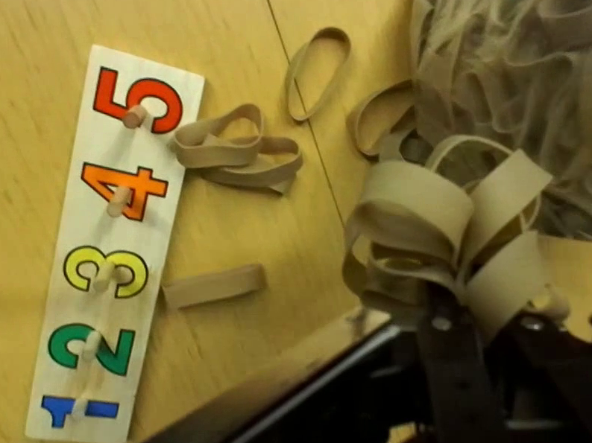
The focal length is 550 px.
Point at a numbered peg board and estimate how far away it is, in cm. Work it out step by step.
Location: (121, 158)
Opposite edges: (72, 441), (149, 60)
Apparent size = sqrt((149 - 72)^2 + (441 - 60)^2) = 389 px
Real size: about 21.4 cm
Depth = focal length * real size / apparent size = 550 * 21.4 / 389 = 30.3 cm
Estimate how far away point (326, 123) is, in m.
0.31
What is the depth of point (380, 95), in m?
0.31
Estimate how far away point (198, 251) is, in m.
0.31
